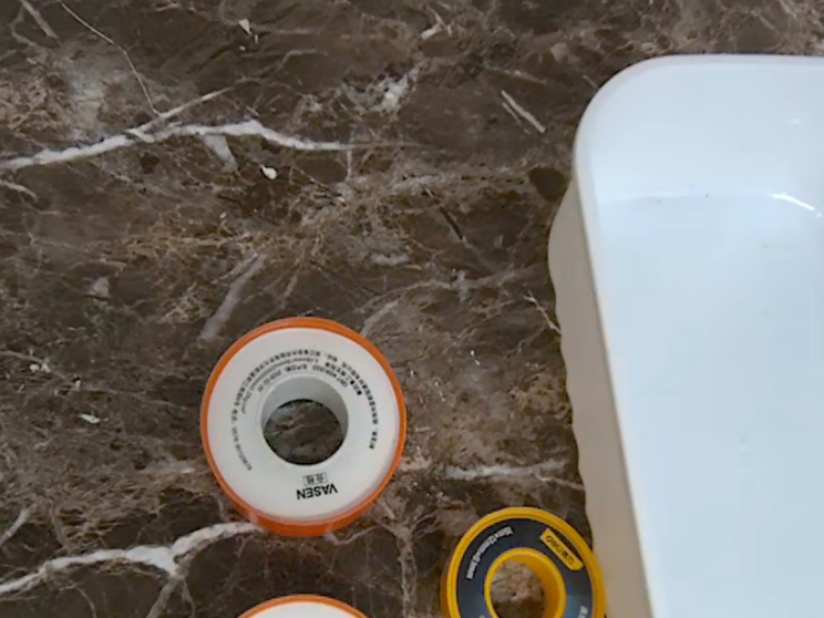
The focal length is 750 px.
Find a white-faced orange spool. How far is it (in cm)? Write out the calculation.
Position in the image: (299, 360)
Endpoints: (229, 497), (376, 350)
Span in the image = √((376 - 229)² + (497 - 350)²) = 208 px
Physical span ≈ 7.2 cm
Distance from the camera = focal length × physical span / span in the image = 750 × 7.2 / 208 = 26.0 cm
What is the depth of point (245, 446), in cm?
25.5
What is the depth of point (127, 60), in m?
0.322
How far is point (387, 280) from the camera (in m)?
0.306
